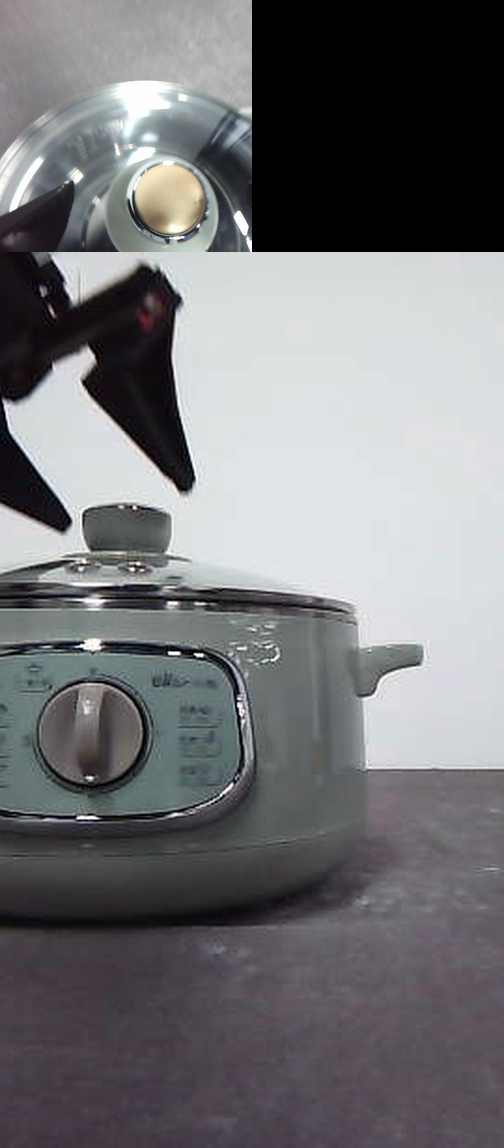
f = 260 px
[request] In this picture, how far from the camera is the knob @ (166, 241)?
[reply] about 13.7cm
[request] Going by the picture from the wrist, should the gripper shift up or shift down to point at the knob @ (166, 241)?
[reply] down
